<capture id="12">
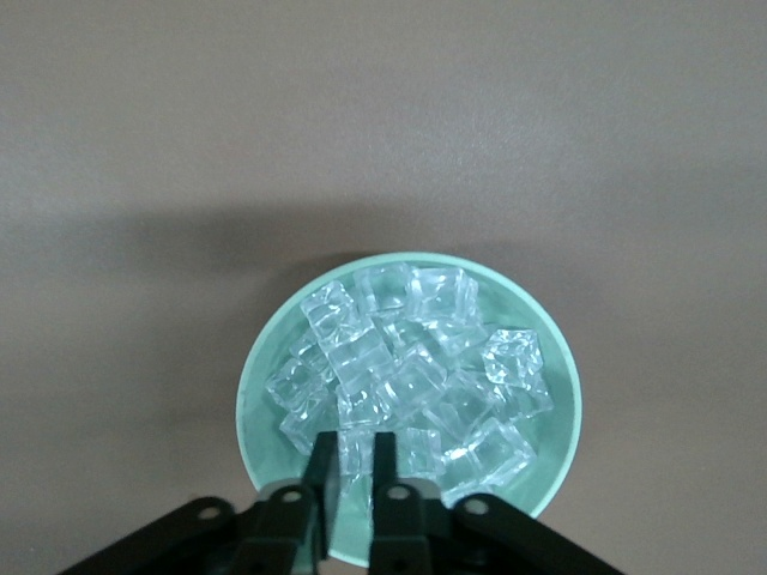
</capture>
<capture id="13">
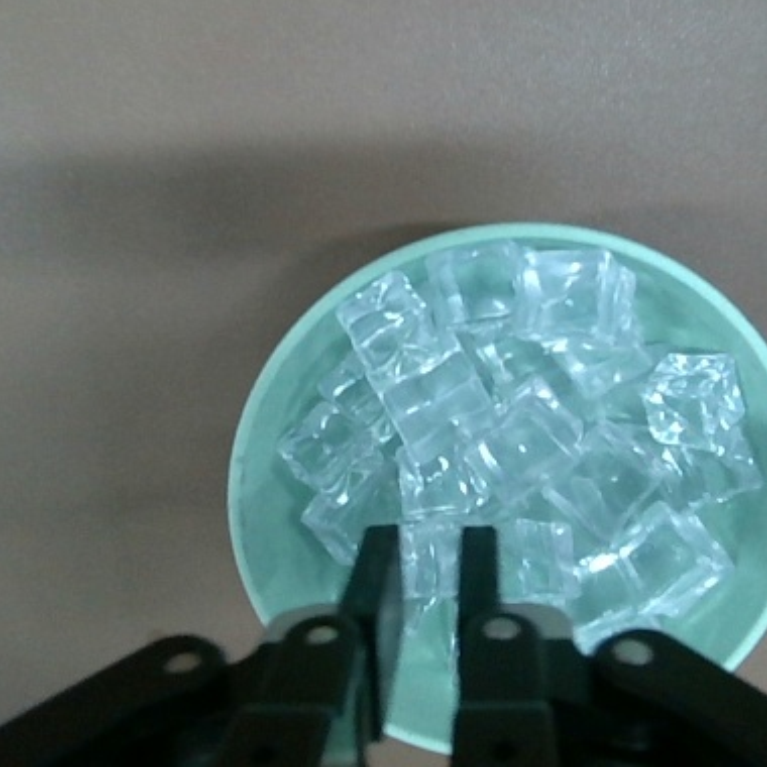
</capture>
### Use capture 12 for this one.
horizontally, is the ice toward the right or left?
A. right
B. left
A.

